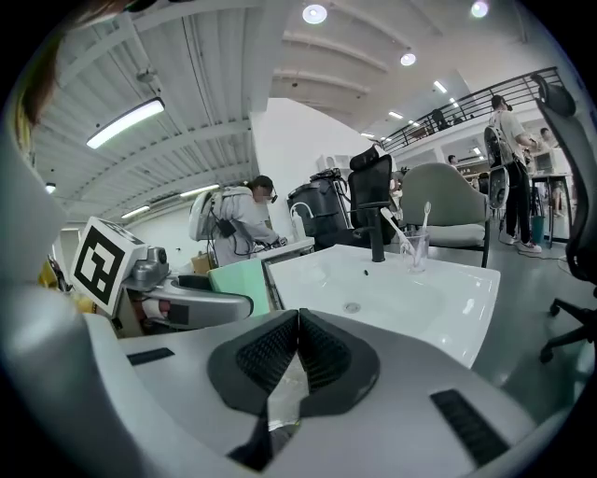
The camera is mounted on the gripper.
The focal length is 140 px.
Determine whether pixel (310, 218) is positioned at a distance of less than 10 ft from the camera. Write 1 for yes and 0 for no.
1

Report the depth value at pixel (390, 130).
approx. 14.3 ft

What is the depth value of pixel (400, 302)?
approx. 0.8 ft

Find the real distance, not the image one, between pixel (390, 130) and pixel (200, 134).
approx. 21.7 ft

